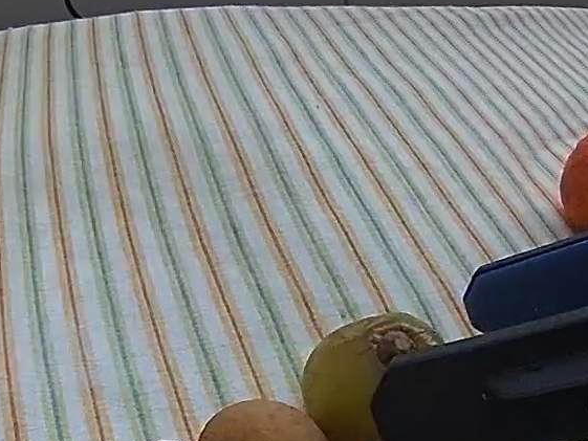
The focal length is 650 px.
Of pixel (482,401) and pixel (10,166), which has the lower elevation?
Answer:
pixel (10,166)
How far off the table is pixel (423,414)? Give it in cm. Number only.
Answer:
3.4
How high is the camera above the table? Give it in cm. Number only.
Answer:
12.1
